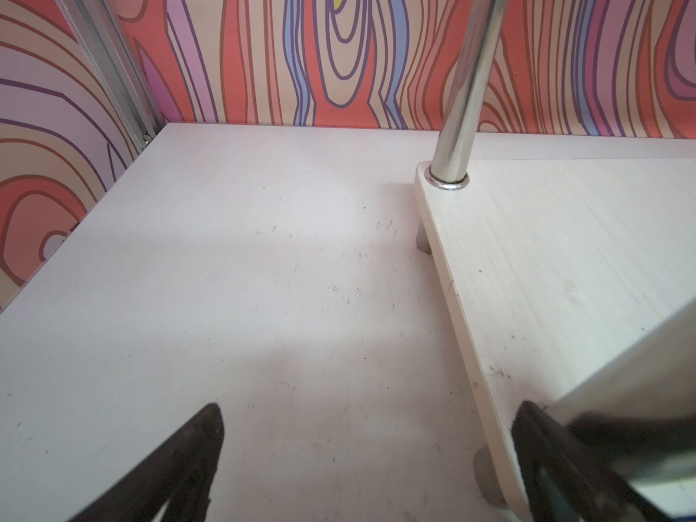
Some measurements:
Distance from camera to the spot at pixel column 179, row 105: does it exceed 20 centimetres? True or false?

true

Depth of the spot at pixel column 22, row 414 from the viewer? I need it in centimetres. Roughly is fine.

about 18 centimetres

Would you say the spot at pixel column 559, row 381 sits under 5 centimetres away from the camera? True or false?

false

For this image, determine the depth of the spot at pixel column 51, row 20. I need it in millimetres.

about 297 millimetres

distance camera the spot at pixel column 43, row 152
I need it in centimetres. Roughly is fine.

about 29 centimetres

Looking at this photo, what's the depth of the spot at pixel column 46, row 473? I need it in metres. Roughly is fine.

about 0.16 metres

